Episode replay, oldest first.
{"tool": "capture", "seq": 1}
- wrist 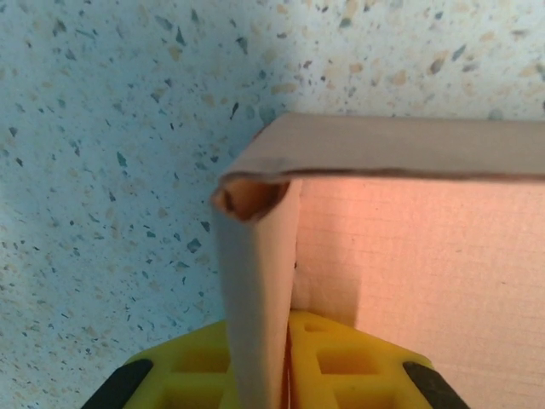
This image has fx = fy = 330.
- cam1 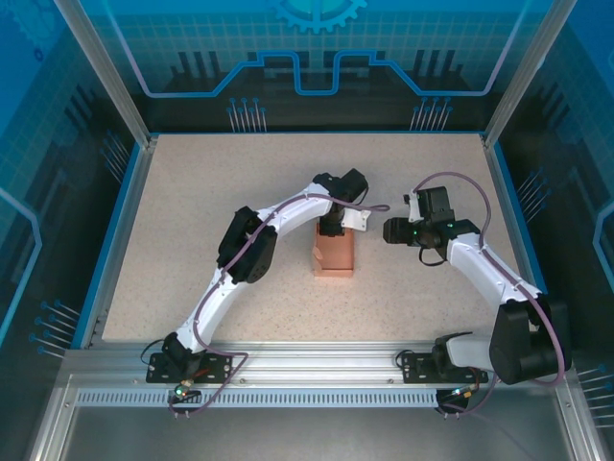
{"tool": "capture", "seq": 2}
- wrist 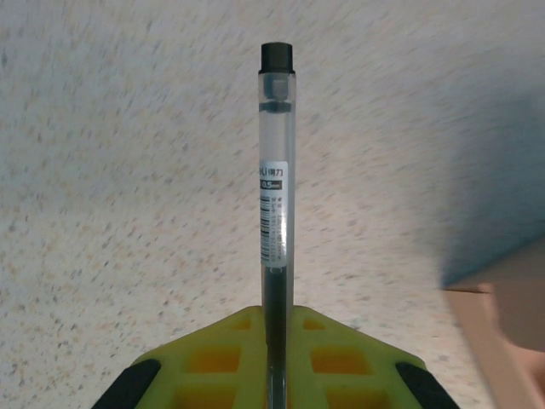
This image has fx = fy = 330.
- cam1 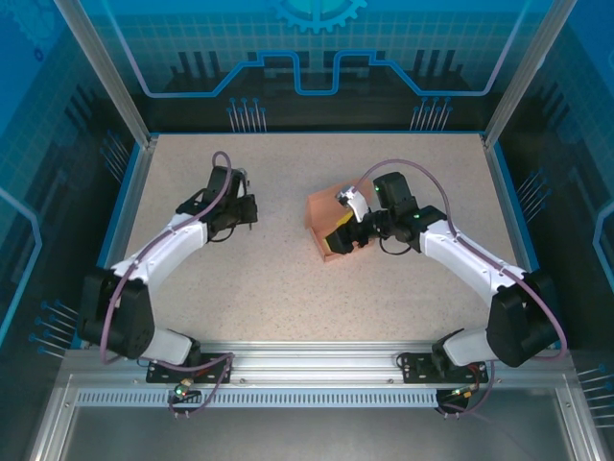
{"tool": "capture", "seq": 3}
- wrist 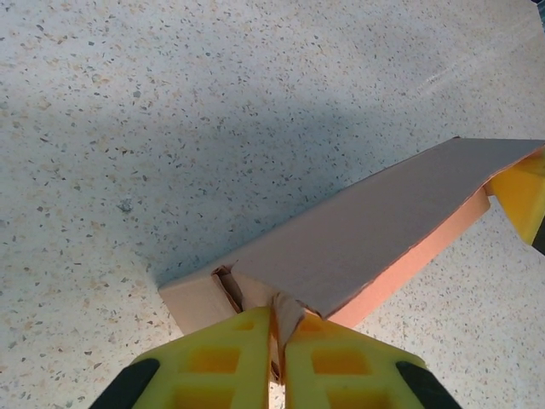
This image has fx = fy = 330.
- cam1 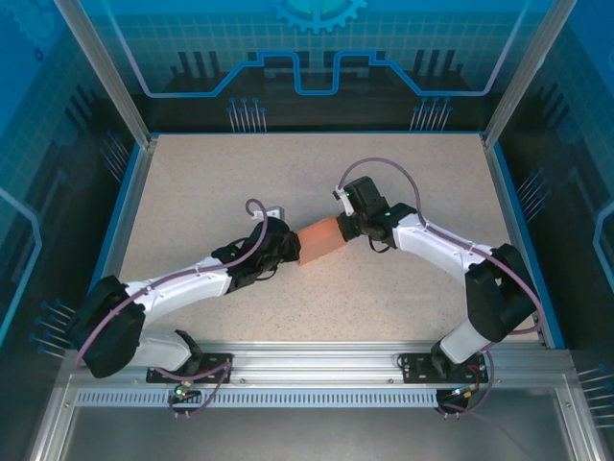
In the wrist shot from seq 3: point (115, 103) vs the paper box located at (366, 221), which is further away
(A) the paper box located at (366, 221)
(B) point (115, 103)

B

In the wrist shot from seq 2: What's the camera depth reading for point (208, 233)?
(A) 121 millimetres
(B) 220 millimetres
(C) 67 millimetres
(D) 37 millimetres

B

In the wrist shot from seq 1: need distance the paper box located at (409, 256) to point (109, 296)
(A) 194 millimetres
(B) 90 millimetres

B

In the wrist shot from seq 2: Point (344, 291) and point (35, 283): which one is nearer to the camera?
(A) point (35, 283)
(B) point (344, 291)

A

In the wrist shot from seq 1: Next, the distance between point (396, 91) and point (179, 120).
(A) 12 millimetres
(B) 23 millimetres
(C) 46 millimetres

C

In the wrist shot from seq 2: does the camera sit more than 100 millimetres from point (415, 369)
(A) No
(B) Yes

A

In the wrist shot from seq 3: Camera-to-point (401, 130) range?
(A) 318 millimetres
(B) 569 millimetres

A

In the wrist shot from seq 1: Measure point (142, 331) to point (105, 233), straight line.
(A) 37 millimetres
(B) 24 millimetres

A

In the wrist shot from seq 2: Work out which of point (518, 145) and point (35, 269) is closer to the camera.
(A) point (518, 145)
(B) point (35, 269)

B

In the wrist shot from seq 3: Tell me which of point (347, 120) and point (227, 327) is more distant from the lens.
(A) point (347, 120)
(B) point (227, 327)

A

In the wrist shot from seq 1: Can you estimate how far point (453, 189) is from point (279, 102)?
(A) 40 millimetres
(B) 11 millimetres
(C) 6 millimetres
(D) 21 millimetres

A

